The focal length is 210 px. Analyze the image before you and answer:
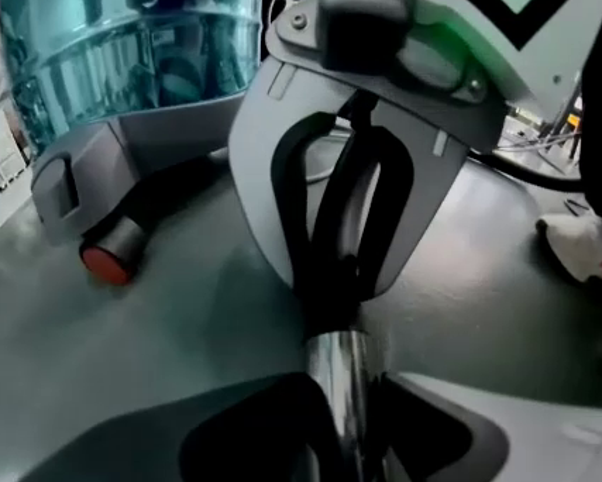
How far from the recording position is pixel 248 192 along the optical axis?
3.63 inches

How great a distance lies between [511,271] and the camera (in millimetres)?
149

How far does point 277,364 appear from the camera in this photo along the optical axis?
10.6 centimetres

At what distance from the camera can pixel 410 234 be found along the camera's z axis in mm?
94

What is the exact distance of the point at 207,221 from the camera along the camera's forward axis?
0.195m

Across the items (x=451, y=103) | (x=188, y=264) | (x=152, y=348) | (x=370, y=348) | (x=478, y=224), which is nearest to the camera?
(x=451, y=103)

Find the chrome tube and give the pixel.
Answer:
(355, 472)

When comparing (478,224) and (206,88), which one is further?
(478,224)

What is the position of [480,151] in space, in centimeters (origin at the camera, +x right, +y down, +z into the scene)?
(7.5, -4.2, 7.0)

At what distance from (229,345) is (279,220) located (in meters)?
0.079

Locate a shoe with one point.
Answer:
(588, 247)

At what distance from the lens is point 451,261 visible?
15.9 cm

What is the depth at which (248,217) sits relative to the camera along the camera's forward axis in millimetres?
98

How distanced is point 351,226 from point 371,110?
5.8 cm

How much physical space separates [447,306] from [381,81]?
0.480ft

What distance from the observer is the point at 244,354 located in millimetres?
111

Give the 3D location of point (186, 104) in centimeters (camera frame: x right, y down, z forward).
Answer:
(-9.6, -11.2, 15.8)

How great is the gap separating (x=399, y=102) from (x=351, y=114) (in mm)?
21

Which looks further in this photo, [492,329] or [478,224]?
[478,224]
